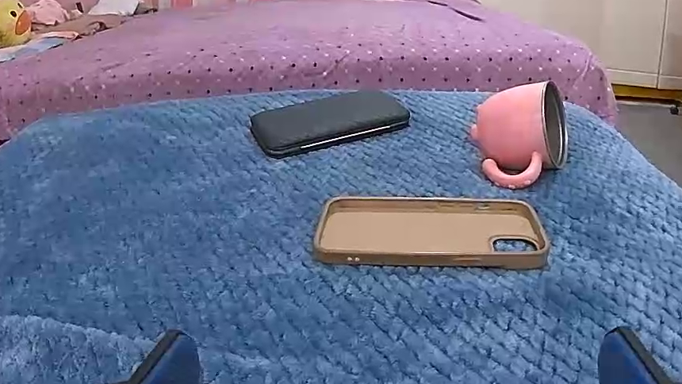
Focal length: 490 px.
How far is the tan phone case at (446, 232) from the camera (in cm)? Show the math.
True size ≈ 15.3 cm
Edges: (317, 229), (546, 235)
Size in the image = √((546 - 317)² + (235 - 229)²) = 229 px
Distance from the camera = focal length · true size / size in the image = 490 · 15.3 / 229 = 32.7 cm
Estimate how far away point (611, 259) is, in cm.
29.4
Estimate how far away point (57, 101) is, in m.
1.003
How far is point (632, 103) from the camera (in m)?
2.553
